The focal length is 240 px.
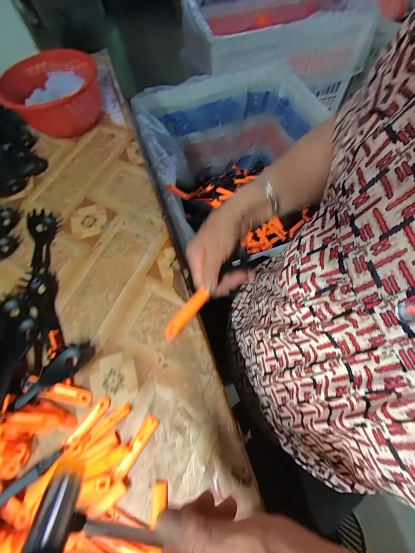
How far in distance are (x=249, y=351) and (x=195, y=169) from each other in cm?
111.3

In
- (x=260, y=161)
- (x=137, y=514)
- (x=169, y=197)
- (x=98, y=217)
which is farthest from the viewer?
(x=260, y=161)

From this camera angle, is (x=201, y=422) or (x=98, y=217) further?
(x=98, y=217)

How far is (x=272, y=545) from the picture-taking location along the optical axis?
0.427 ft

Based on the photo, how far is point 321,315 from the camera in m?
0.197

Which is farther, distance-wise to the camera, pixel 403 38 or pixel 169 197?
pixel 169 197

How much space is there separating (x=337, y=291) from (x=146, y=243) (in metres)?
0.282

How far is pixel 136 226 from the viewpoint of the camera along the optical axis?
395 millimetres

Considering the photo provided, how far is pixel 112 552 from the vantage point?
21.7 cm

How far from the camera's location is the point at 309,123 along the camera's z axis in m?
1.061

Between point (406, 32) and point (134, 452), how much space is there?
45.2 cm

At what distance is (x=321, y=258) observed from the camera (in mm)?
200

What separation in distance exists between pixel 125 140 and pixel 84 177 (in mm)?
116

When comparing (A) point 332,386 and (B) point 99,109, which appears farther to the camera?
(B) point 99,109

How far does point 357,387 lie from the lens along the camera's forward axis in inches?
6.73

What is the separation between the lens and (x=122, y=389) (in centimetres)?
28.7

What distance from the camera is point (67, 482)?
0.137 meters

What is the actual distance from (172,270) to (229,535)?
0.280 m

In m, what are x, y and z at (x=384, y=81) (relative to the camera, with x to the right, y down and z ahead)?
(0.139, -0.153, 0.193)

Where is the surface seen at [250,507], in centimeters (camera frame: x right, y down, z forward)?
(4.2, 22.9, 22.7)

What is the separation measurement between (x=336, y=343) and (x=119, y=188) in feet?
1.358

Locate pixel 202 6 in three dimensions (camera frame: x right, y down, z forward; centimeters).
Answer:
(-3.2, -177.0, 166.2)

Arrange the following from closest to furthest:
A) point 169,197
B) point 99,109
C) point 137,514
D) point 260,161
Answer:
point 137,514 → point 99,109 → point 169,197 → point 260,161
